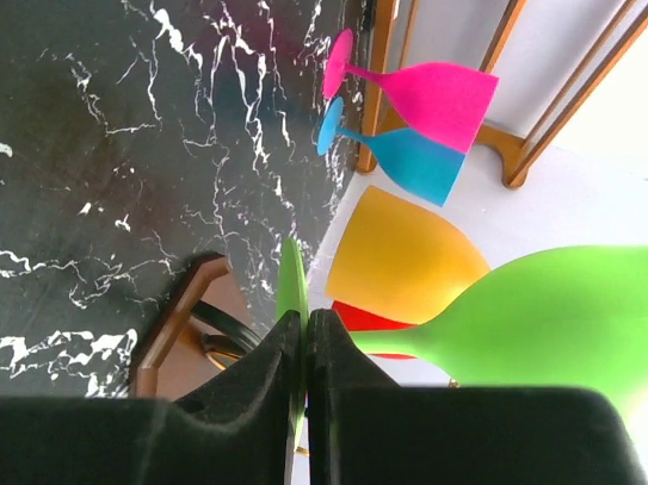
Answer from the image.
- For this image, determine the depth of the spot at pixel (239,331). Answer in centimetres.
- 28.5 cm
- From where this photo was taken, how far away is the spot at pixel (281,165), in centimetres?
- 47.2 cm
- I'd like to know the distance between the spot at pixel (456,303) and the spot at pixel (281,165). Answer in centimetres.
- 32.3 cm
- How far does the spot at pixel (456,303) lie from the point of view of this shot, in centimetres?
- 18.0 cm
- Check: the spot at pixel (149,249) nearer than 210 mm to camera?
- no
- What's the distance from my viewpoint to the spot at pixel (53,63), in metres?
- 0.181 m
